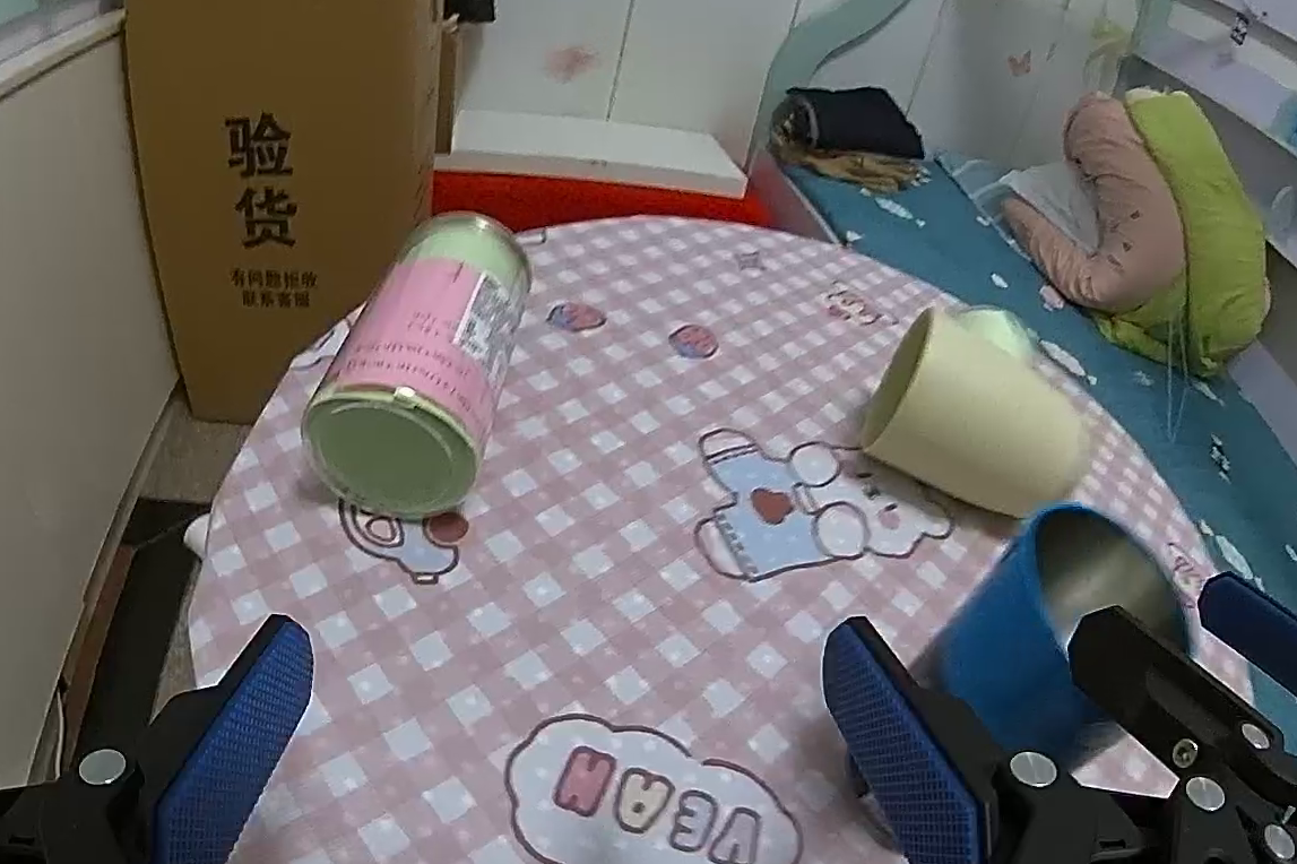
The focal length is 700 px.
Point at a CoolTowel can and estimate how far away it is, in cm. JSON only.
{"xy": [399, 415], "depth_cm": 22.9}
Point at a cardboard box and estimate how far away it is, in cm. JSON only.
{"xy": [280, 78], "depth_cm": 80.9}
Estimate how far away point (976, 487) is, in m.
0.286
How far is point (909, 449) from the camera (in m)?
0.289
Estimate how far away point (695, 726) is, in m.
0.218
